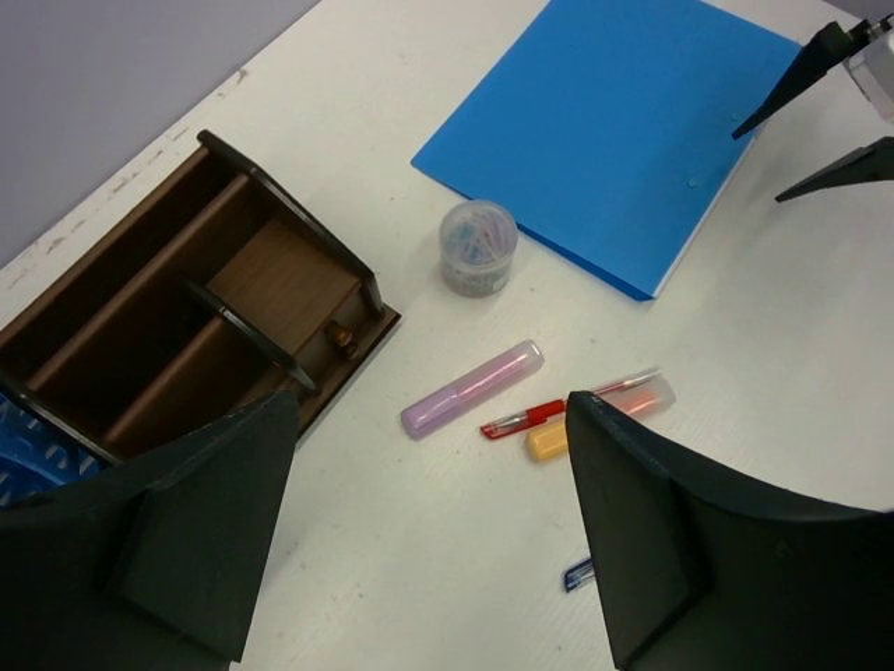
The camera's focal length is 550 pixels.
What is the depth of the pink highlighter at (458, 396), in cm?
41.9
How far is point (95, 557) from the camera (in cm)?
6.7
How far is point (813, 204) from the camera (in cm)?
47.1
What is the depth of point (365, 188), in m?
0.48
